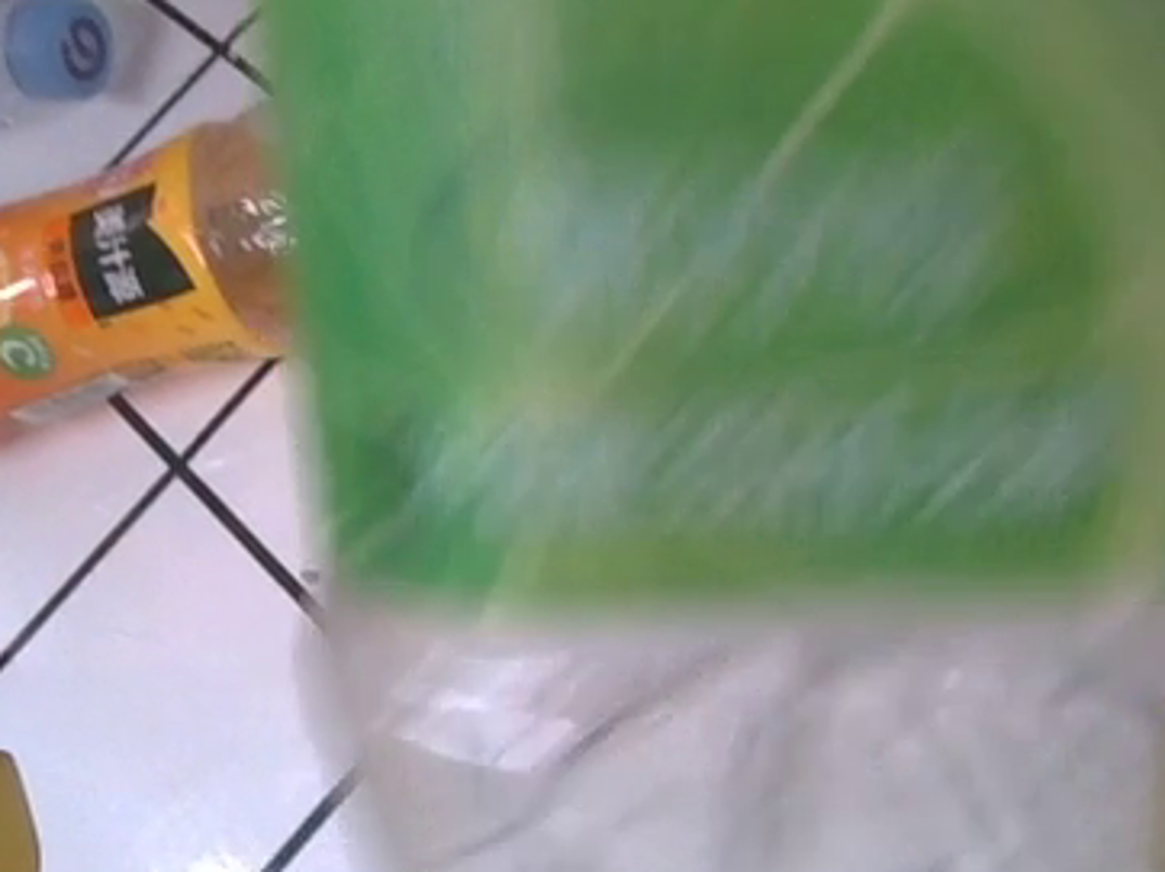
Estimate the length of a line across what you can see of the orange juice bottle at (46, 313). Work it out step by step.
Physical size: about 5.4 cm
Edges: (13, 205), (76, 408)
Size in the image = sqrt((76 - 13)^2 + (408 - 205)^2) = 213 px
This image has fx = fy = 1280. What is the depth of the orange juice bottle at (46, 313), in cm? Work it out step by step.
Depth = focal length * physical size / size in the image = 1280 * 5.4 / 213 = 32.5 cm
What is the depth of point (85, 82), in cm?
38.6
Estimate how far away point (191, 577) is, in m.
0.333
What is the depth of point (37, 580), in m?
0.347
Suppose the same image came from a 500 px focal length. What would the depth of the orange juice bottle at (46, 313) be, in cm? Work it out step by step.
Depth = focal length * physical size / size in the image = 500 * 5.4 / 213 = 12.7 cm
